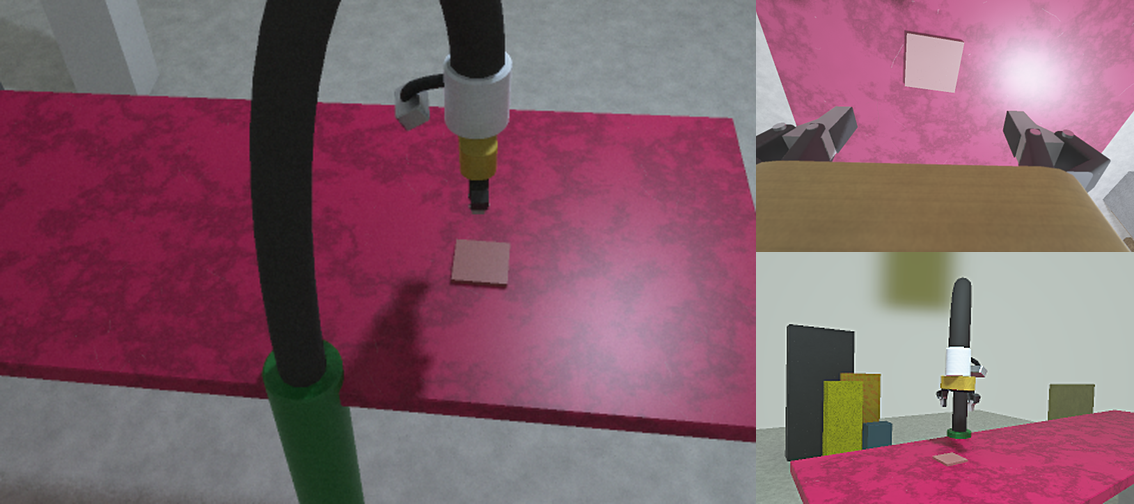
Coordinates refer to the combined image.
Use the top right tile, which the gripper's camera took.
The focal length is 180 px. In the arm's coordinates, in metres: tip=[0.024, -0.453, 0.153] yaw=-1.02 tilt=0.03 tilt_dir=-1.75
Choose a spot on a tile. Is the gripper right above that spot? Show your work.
Tile: at (932, 62)
Spot straight below the gripper: (937, 57)
Error right in the image: about -0.006 m
Error up in the image: about -0.007 m
Image right, in the arm's axes = (cos(yaw), sin(yaw)) = (cos(-1.02), sin(-1.02)) = (0.523, -0.852)
Image up, in the arm's axes = (-sin(yaw), cos(yaw)) = (0.852, 0.523)
Move = error right * image right + error up * image up = -0.006 * (0.523, -0.852) + (-0.007) * (0.852, 0.523) = (-0.009, 0.001) m
Goal = tip + move = (0.024, -0.453) + (-0.009, 0.001) = (0.015, -0.452) m
Distance to move = sqrt((-0.009)^2 + 0.001^2) = 0.009 m
Lined up (within 0.02 m)? 0.009 < 0.02, so yes
